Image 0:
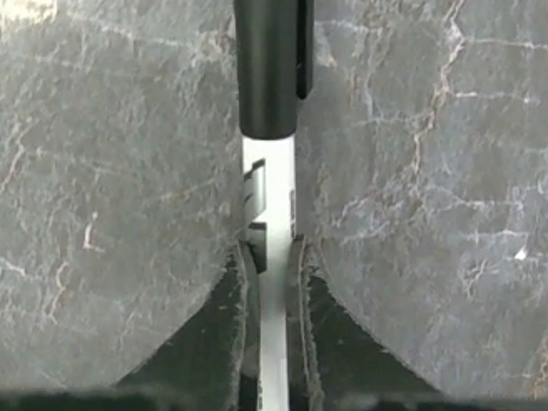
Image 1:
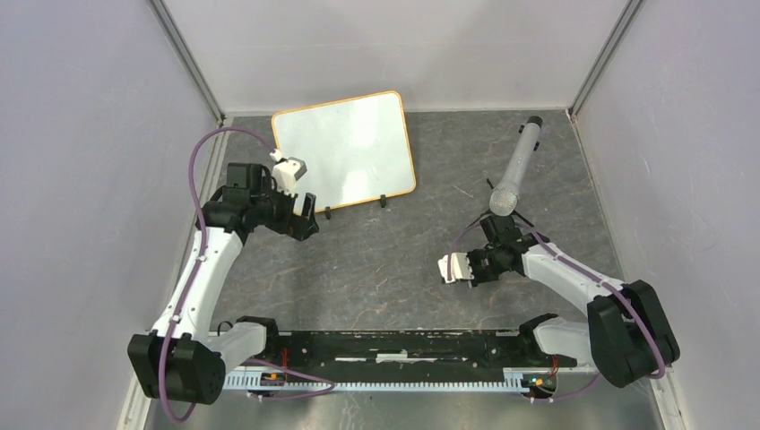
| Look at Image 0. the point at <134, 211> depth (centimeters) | 14.6 |
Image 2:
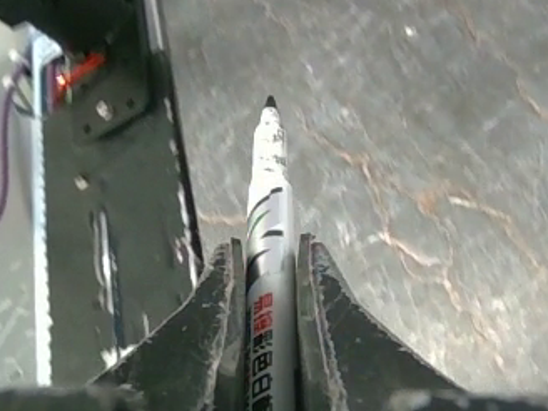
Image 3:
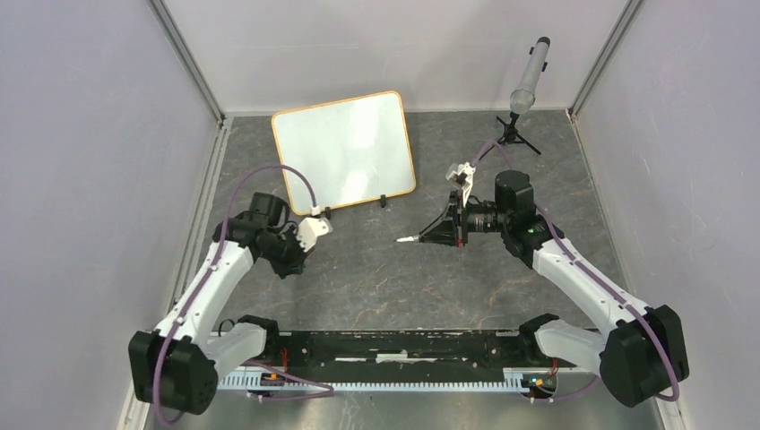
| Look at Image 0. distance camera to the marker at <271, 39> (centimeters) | 12.9 |
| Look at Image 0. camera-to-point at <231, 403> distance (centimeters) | 7.1 |
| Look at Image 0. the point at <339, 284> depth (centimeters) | 16.2 |
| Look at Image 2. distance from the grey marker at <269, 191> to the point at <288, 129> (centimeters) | 27.9 |
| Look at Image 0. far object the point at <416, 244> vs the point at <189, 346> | point at <416, 244> |
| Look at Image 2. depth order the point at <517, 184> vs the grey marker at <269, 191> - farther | point at <517, 184> |
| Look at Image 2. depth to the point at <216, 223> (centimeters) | 43.3 |
